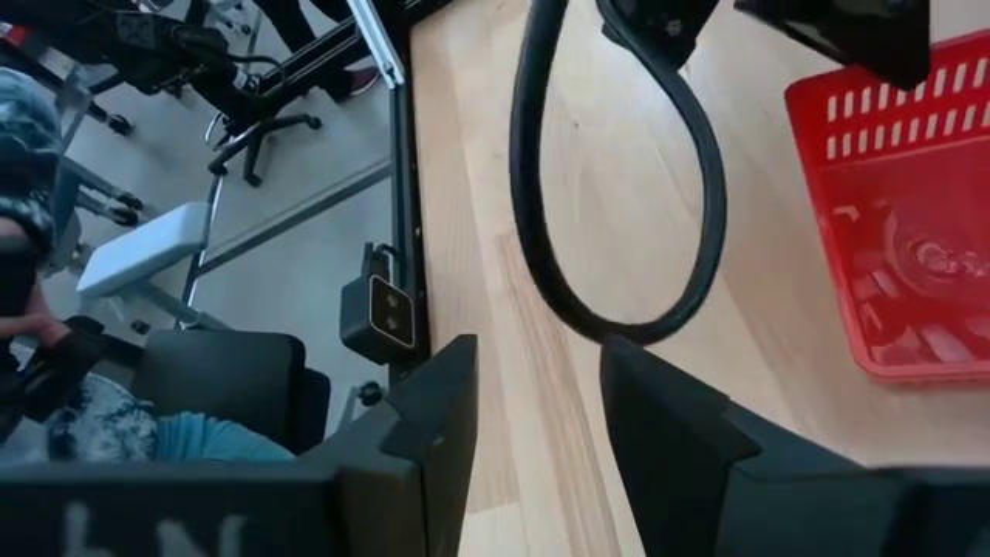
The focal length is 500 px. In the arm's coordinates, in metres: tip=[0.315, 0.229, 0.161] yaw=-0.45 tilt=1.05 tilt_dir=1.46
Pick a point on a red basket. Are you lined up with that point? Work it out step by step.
Red basket: at (891, 144)
Where the gripper would land if it went straight down: (696, 502)
Gap right in the picture ≈ 0.131 m
Gap up in the picture ≈ 0.150 m
Picture right, in the arm's axes = (cos(yaw), sin(yaw)) = (cos(-0.45), sin(-0.45)) = (0.900, -0.435)
Picture up, in the arm's axes = (-sin(yaw), cos(yaw)) = (0.435, 0.900)
Move = gap right · picture right + gap up · picture up = 0.131 · (0.900, -0.435) + 0.150 · (0.435, 0.900) = (0.183, 0.078) m
Goal = tip + move = (0.315, 0.229) + (0.183, 0.078) = (0.498, 0.307) m
Length of the move = √(0.183² + 0.078²) = 0.199 m
Lined up (within 0.02 m)? 0.199 ≥ 0.02, so no
